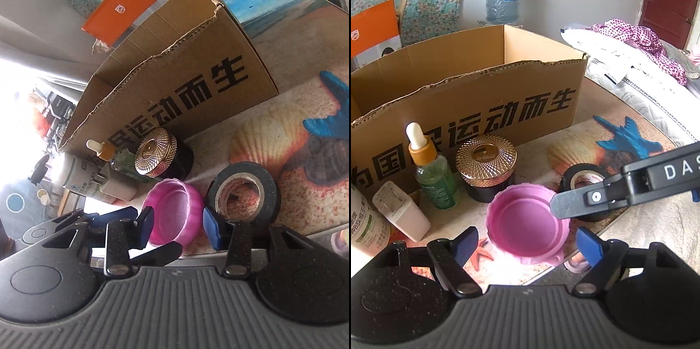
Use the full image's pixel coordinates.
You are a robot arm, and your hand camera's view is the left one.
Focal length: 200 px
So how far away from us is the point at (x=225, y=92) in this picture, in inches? 7.2
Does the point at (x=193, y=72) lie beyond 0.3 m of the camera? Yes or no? No
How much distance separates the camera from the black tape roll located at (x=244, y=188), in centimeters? 17.7
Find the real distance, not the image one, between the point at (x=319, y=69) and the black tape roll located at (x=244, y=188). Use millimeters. 155
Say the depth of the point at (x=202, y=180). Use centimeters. 21.7
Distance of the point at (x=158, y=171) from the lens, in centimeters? 21.5
